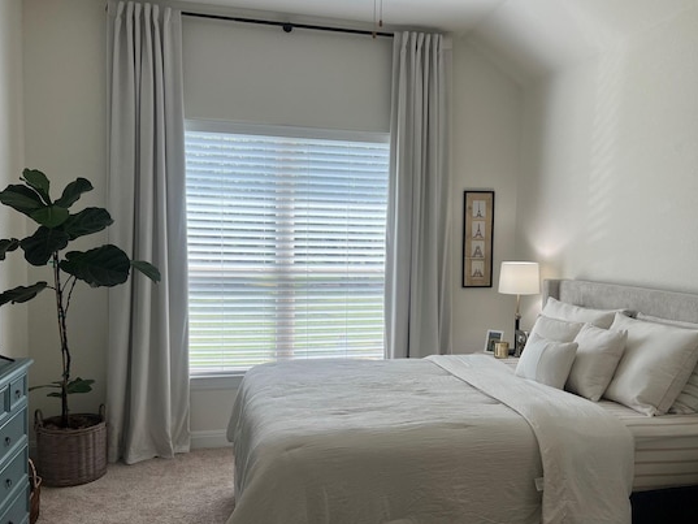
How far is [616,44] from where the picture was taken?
356 centimetres

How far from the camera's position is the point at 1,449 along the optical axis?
7.94 ft

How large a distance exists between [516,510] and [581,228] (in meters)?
2.28

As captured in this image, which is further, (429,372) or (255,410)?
(429,372)

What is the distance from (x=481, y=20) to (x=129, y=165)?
2652mm

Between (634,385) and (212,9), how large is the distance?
3539mm

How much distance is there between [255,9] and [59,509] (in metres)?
3.36

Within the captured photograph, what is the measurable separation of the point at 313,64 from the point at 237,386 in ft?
7.90

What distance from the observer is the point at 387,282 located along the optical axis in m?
4.48

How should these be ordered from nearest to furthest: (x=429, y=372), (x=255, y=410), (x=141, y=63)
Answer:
(x=255, y=410) < (x=429, y=372) < (x=141, y=63)

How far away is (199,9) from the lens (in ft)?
13.6

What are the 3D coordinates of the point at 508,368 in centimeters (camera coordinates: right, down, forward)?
(91, 60, 331)

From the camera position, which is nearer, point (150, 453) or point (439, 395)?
point (439, 395)

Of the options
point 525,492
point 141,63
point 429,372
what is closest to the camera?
point 525,492

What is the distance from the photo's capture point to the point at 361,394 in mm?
2745

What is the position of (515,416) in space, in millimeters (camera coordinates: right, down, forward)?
(670, 623, 2348)

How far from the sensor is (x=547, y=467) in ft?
7.07

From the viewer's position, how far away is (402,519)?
2.07 m

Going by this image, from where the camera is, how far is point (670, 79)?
10.3 ft

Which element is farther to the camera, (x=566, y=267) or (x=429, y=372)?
(x=566, y=267)

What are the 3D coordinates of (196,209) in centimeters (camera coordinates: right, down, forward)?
(-108, -37, 426)

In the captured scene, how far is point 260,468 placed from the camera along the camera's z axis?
2.04 m

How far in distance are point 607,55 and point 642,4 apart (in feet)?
1.56
